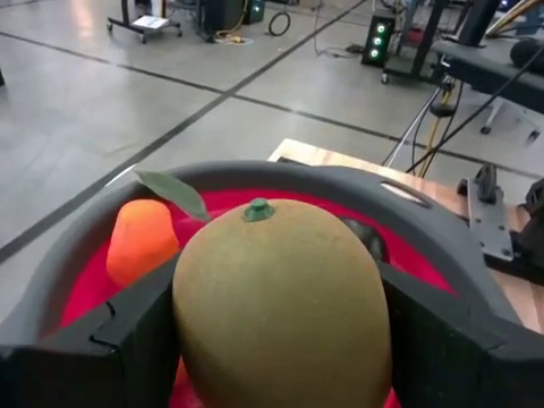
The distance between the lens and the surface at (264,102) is two hundred eighty-six centimetres.
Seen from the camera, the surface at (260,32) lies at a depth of four hundred thirty-five centimetres.
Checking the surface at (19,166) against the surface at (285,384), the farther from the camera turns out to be the surface at (19,166).
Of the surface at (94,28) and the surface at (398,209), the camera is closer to the surface at (398,209).
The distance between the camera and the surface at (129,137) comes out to two hundred twenty-five centimetres.
